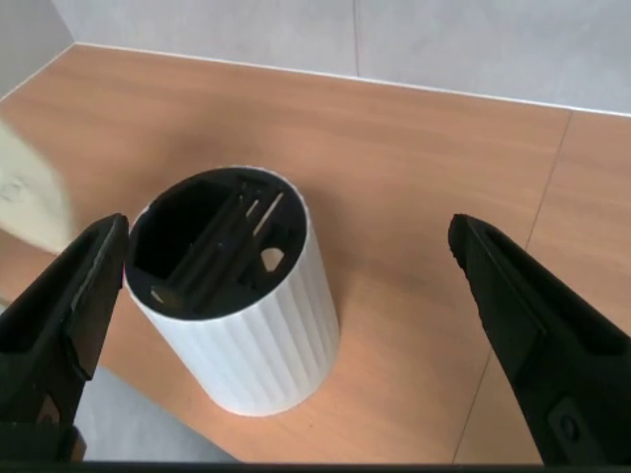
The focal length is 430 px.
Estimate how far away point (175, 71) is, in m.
0.941
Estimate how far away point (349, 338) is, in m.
0.471
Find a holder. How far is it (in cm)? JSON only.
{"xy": [249, 355], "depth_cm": 33.0}
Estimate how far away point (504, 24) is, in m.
0.566
